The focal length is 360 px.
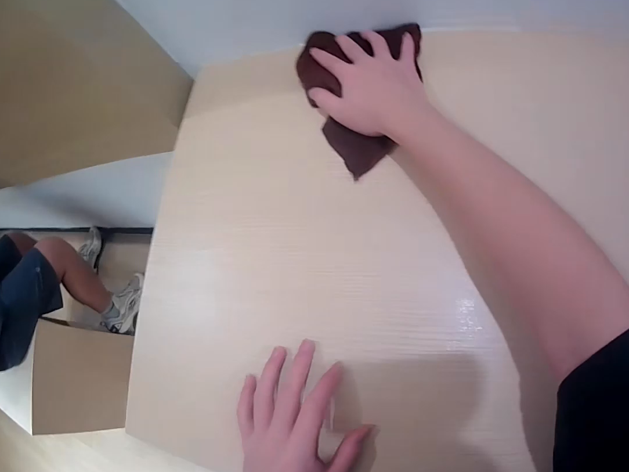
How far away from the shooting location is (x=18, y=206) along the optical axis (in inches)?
57.75

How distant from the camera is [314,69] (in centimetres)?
35.9

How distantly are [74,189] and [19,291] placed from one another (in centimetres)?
64.7

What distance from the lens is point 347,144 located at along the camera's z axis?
1.098 ft

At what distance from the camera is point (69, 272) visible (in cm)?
92.6

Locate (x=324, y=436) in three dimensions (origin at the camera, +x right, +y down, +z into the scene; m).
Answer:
(0.011, 0.167, 0.265)

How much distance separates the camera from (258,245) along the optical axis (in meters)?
0.335

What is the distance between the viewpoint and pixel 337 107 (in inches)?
13.06

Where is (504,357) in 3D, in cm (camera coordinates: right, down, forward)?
(15.4, 9.7, 24.4)

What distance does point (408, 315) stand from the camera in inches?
11.12

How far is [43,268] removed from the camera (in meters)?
0.818

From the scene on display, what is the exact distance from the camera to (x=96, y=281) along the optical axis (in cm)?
110.7

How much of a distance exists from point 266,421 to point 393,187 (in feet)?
0.746

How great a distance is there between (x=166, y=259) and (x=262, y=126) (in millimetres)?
178

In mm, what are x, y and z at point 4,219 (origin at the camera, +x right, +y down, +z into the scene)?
(-1917, -86, 1593)
